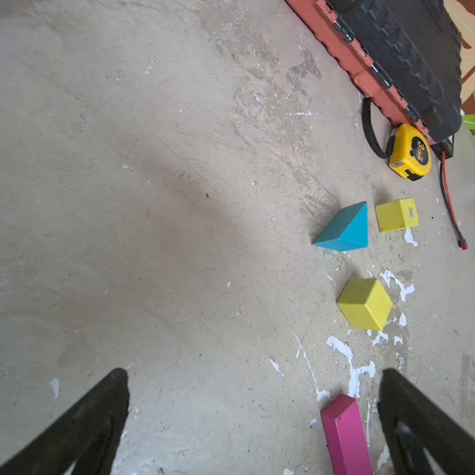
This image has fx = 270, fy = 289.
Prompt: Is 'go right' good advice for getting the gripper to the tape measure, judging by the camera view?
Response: Yes.

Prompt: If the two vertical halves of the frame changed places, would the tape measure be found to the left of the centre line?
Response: Yes.

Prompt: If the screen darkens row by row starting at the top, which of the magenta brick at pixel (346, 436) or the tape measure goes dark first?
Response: The tape measure.

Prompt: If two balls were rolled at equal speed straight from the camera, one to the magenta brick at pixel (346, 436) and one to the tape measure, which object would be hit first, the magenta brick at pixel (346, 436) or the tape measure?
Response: The magenta brick.

